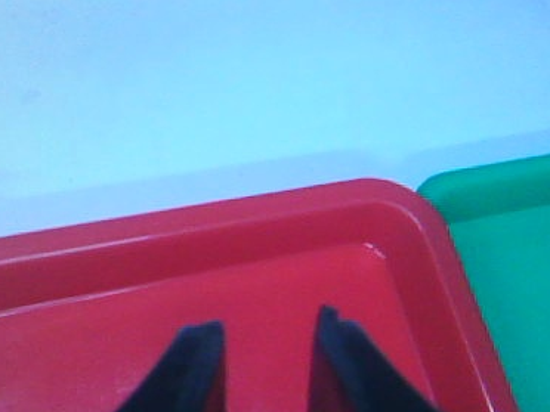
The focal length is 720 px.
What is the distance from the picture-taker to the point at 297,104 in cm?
40.5

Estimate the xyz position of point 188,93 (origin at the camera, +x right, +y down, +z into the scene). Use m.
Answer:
(-0.047, -0.061, 0.393)

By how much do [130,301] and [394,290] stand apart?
130 millimetres

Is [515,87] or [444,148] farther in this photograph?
[515,87]

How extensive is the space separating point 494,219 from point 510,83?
95 millimetres

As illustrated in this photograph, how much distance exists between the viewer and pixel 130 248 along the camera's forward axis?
0.32m

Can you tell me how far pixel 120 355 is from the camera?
325 millimetres

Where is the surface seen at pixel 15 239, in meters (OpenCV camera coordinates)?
(-0.110, 0.014, 0.308)

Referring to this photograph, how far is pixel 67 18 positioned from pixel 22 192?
0.11 m

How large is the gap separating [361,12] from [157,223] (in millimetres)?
201

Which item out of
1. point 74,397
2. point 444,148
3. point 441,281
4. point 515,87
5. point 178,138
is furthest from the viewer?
point 515,87

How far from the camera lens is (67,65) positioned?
384mm

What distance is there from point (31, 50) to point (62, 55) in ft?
0.05

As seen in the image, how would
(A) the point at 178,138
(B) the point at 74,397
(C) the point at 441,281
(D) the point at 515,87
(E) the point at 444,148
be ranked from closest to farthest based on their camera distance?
(B) the point at 74,397
(C) the point at 441,281
(A) the point at 178,138
(E) the point at 444,148
(D) the point at 515,87

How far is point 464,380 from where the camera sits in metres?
0.33

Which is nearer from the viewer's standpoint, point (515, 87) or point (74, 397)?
point (74, 397)

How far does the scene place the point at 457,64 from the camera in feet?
1.44

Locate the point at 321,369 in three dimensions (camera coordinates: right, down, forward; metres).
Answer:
(0.007, 0.025, 0.111)

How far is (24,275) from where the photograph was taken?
31.1cm

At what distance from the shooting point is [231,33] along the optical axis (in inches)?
16.32

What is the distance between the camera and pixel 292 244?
35.6 cm

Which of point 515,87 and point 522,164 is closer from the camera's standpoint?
point 522,164

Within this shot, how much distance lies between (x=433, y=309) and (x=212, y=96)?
0.533 ft
